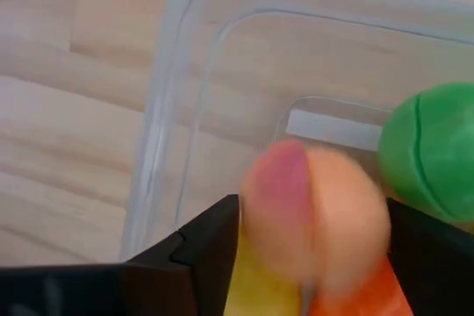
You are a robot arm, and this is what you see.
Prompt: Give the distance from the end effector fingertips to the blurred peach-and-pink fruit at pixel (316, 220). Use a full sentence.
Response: Right now, the blurred peach-and-pink fruit at pixel (316, 220) is 1.8cm from the gripper tips.

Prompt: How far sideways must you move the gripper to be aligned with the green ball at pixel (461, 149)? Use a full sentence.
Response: The side-to-side move that centers the gripper on the green ball at pixel (461, 149) is 4.9cm right.

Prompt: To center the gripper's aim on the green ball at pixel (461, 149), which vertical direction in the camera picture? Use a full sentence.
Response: In the camera picture, the vertical way to aim at the green ball at pixel (461, 149) is up.

